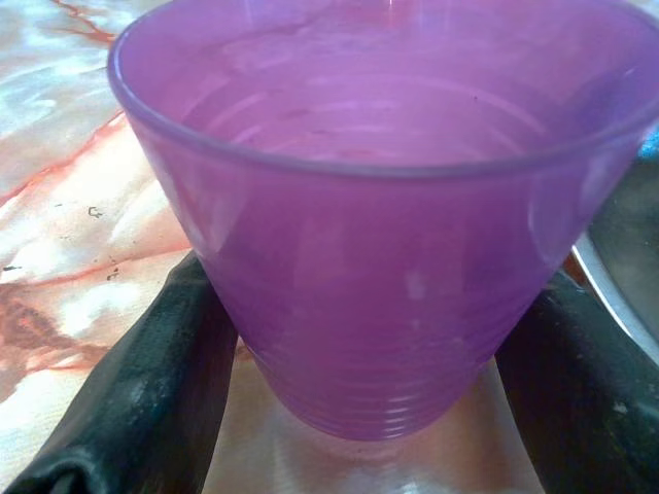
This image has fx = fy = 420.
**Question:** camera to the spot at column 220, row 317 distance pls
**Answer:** 7.2 centimetres.

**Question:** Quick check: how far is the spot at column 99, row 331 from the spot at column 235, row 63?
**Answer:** 8.0 centimetres.

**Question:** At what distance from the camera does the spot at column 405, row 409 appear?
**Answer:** 7.8 centimetres.

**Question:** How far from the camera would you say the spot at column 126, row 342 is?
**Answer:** 6.1 centimetres.

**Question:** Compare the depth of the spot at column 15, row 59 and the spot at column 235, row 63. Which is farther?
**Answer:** The spot at column 15, row 59.

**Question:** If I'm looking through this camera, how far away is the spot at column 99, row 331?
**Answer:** 10.9 centimetres.

